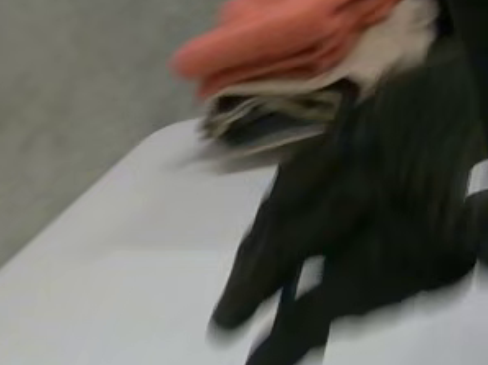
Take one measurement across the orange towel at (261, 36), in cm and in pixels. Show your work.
True size ≈ 23.8 cm
Opposite edges: (173, 56), (389, 8)
Size in pixels = √((389 − 173)² + (56 − 8)²) = 221 px
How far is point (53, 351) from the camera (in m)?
0.554
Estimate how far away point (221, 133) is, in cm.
69.8
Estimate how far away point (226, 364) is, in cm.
43.6
